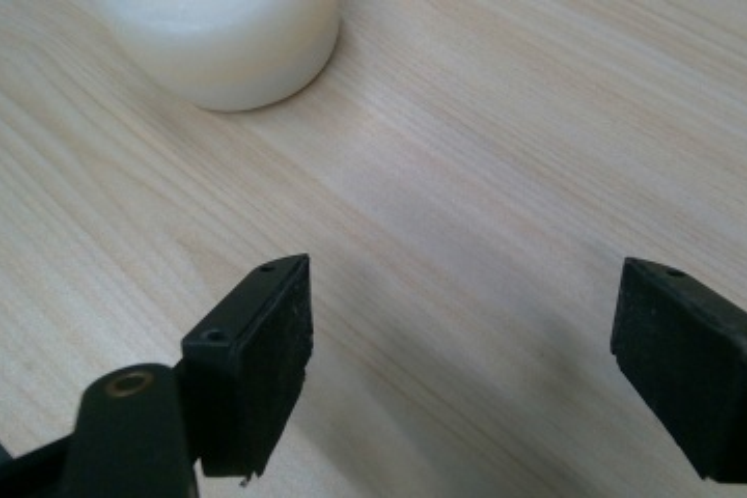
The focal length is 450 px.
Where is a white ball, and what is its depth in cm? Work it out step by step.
Position in the image: (223, 46)
Edges: (129, 56), (330, 56)
Size in the image = 330 - 129 = 201 px
Physical size ~ 5.4 cm
Distance from the camera = focal length * physical size / size in the image = 450 * 5.4 / 201 = 12.1 cm
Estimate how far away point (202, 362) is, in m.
0.064
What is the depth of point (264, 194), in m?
0.135
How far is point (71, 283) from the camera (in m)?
0.129
